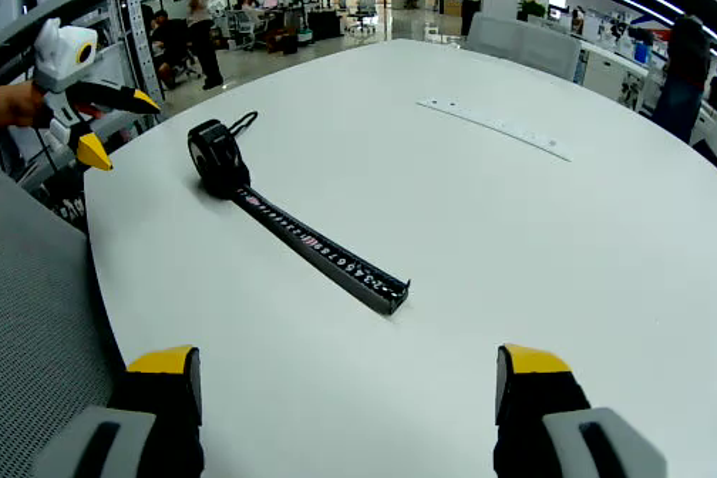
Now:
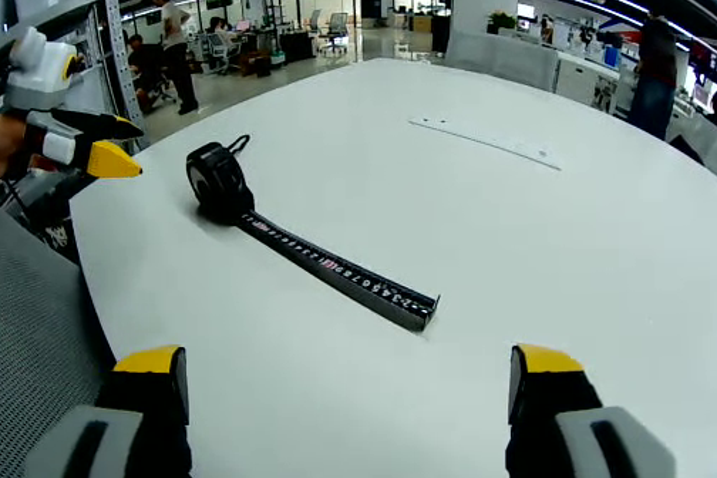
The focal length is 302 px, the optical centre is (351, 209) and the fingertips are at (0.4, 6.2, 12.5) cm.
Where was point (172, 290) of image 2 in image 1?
[167, 260]
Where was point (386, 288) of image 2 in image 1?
[359, 268]
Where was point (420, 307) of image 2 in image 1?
[390, 291]
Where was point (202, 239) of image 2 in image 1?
[200, 212]
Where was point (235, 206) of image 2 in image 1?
[231, 181]
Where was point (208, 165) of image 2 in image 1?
[206, 141]
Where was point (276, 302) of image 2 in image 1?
[261, 278]
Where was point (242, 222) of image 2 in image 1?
[237, 196]
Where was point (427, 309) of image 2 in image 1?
[396, 293]
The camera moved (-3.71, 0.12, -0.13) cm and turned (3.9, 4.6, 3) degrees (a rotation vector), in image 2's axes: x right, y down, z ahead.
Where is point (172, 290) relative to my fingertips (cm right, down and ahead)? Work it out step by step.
Match in image 1: (167, 260)
Lens distortion: too large to triangulate
Depth by eye ≈ 25.8 cm
Right of the camera ≈ -18.0 cm
Down from the camera ≈ 8.2 cm
From the fingertips = (right, down, depth) - fingertips = (-18.0, 8.2, 25.8) - (0.4, 6.2, 12.5) = (-18.4, 2.0, 13.3) cm
Between the fingers? no
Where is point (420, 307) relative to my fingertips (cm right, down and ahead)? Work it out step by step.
Match in image 1: (390, 291)
Lens distortion: small
Corrected for the turn = (390, 291) rotated by (-3.9, -4.6, -3) degrees = (371, 311)
Shift in x = 371 - 420 = -49 px
Pixels from centre = 371 - 351 = 20 px
Depth = (focal length · move right - pixels from centre · move ahead) / shift = (302 · (-3.71) - 20 · (-0.13)) / (-49) = (-1120.42 - (-2.6)) / (-49) = -1117.82 / (-49) = 22.8 cm
Right of the camera ≈ 5.6 cm
Down from the camera ≈ 7.9 cm
From the fingertips = (right, down, depth) - fingertips = (5.6, 7.9, 22.8) - (0.4, 6.2, 12.5) = (5.2, 1.7, 10.3) cm
Between the fingers? no
